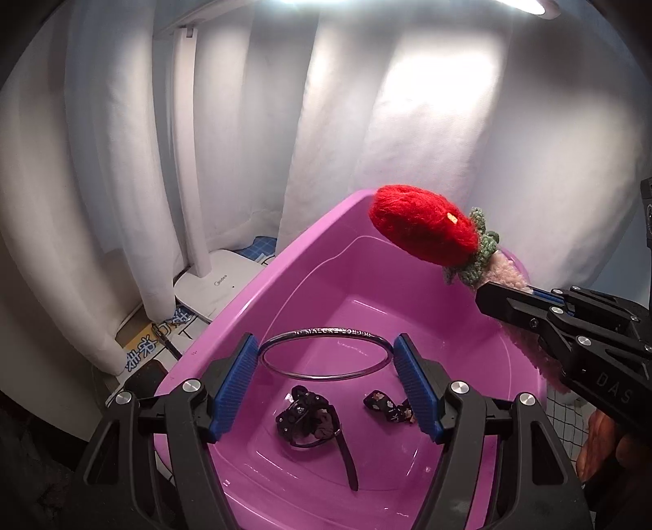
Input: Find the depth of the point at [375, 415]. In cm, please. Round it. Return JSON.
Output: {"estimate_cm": 28}
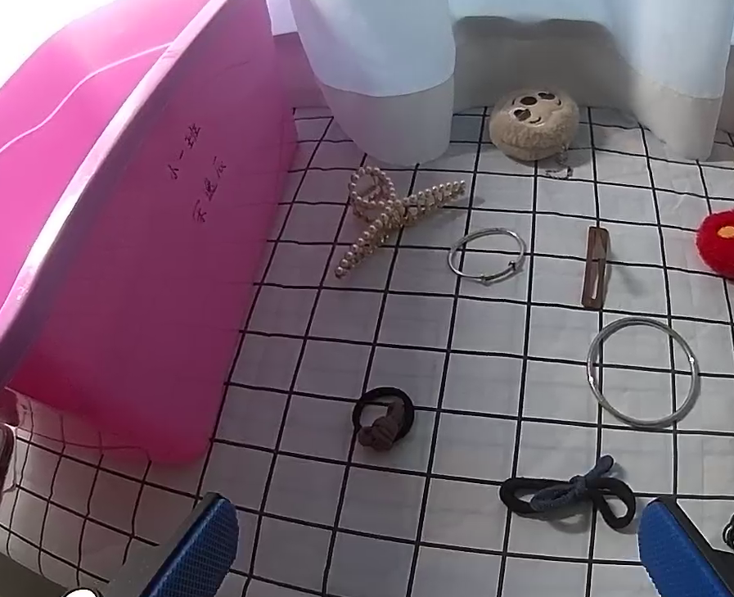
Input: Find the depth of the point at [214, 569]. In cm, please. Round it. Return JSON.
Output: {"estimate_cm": 10}
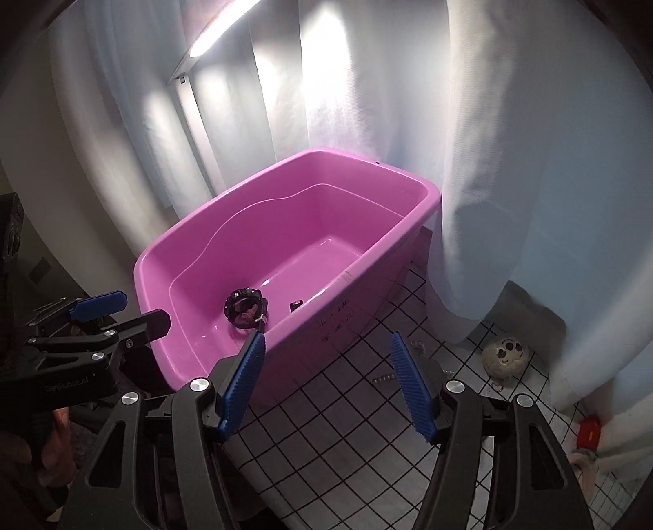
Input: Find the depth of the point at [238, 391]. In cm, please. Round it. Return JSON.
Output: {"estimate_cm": 8}
